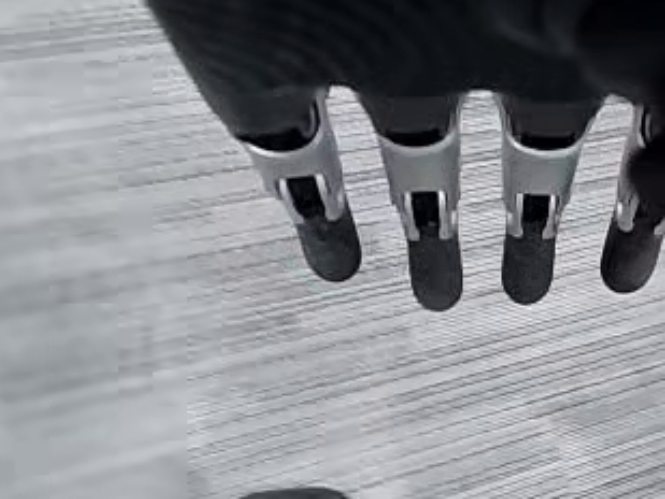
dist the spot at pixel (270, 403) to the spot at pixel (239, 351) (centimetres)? about 4 cm
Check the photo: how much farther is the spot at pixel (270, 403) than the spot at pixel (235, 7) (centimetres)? about 42 cm
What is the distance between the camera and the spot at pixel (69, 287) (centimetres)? about 52 cm
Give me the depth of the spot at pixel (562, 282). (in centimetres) about 55 cm
